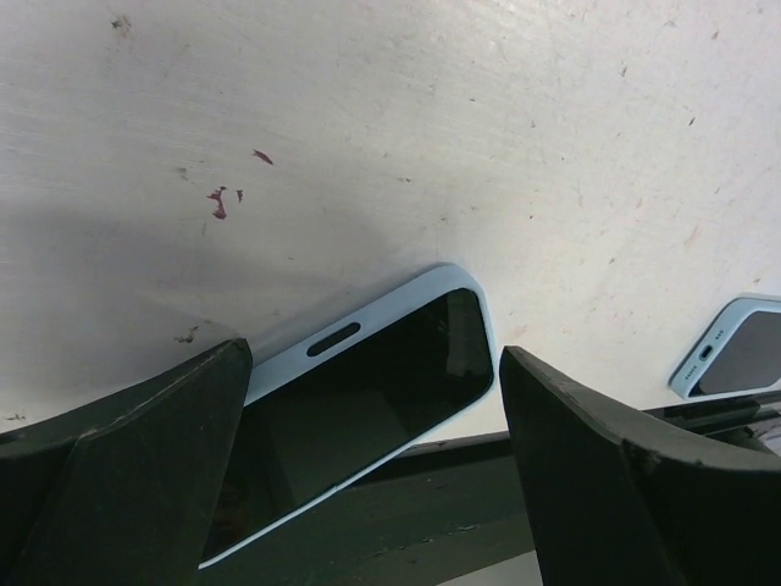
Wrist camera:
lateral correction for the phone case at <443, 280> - right
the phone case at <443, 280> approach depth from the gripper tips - 2.7 cm
